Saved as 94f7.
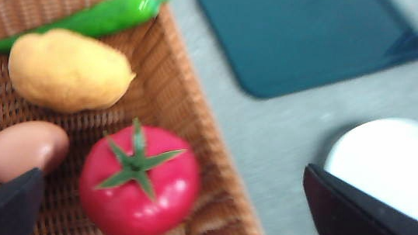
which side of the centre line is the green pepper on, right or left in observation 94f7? Left.
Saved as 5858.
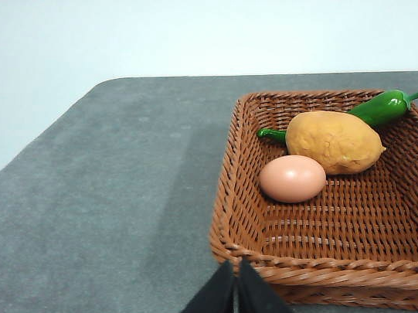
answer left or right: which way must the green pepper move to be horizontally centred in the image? Left.
